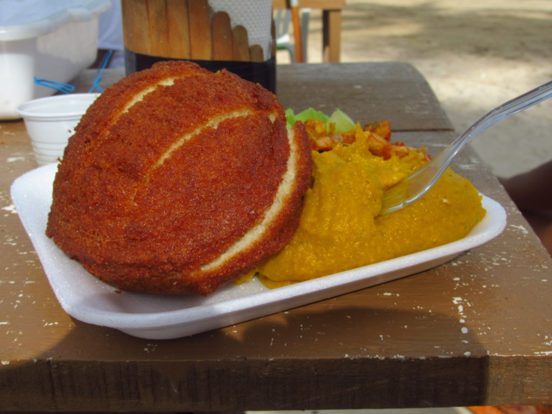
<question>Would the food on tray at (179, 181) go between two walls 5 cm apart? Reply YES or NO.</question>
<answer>NO</answer>
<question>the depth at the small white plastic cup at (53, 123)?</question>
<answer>roughly 41.7 cm</answer>
